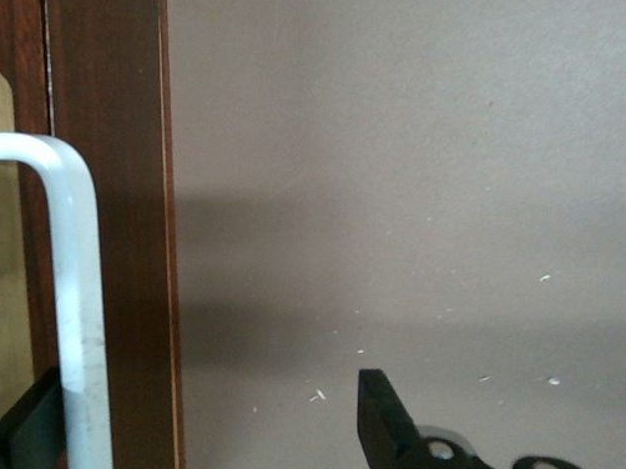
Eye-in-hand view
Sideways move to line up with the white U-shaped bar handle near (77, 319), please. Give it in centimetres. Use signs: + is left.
3.2
